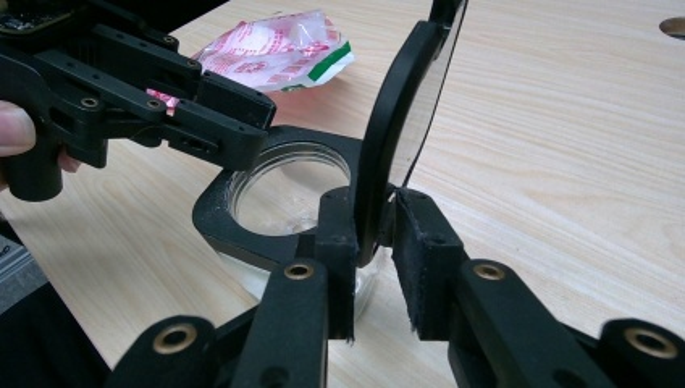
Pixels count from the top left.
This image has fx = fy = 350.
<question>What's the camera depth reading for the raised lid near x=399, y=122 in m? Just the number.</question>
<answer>0.073</answer>
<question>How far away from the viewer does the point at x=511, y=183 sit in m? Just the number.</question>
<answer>0.245</answer>
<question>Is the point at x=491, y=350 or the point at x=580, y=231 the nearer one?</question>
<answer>point at x=491, y=350</answer>
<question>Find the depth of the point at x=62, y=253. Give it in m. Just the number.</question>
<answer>0.259</answer>
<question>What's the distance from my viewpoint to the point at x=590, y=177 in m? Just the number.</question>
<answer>0.239</answer>
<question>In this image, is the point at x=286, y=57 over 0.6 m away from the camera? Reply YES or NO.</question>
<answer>NO</answer>
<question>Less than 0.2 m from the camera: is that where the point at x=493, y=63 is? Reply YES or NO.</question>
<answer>NO</answer>
